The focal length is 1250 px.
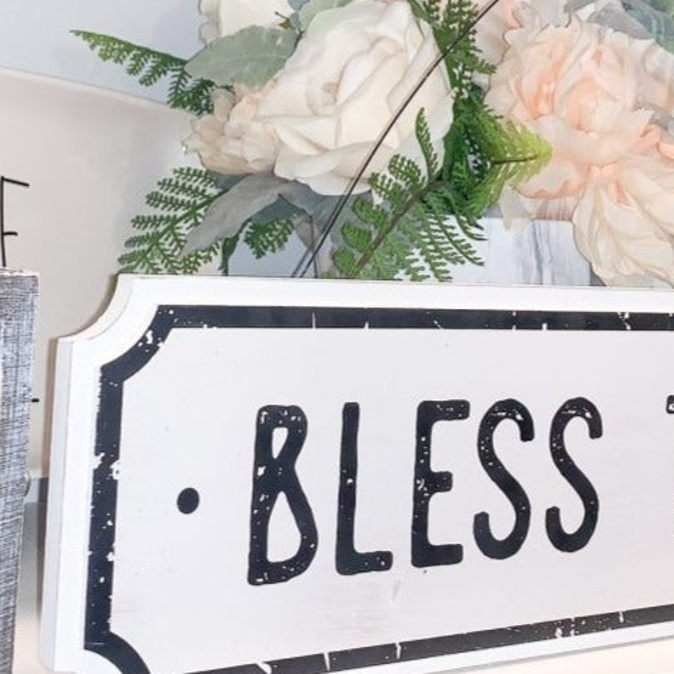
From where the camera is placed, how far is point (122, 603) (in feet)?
1.33

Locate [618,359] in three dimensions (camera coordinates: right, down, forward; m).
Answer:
(0.11, 0.01, 0.49)

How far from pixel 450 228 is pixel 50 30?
1.00 feet

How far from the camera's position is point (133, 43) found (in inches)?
28.3

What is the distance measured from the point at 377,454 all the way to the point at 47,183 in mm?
278

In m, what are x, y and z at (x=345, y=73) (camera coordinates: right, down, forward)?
(0.00, -0.11, 0.52)

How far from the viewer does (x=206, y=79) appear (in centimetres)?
62

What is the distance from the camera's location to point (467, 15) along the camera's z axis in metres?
0.56

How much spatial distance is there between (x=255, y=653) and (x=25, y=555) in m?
0.22

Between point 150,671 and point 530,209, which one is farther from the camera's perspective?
point 530,209

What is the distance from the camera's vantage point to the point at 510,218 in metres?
0.55

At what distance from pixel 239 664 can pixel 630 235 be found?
0.78 ft

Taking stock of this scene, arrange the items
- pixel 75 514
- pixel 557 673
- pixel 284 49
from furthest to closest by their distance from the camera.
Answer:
pixel 284 49
pixel 557 673
pixel 75 514

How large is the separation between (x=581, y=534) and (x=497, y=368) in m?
0.08

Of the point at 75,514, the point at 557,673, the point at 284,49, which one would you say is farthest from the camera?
the point at 284,49

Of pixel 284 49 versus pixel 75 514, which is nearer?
pixel 75 514

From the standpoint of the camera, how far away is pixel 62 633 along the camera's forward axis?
40 centimetres

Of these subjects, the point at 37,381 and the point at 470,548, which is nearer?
the point at 470,548

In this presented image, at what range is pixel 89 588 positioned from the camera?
1.32 feet

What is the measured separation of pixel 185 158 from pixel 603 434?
306 mm

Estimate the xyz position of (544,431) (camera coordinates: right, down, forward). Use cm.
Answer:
(8, 4, 48)

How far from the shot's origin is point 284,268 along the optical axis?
784 millimetres

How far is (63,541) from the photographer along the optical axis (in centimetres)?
40
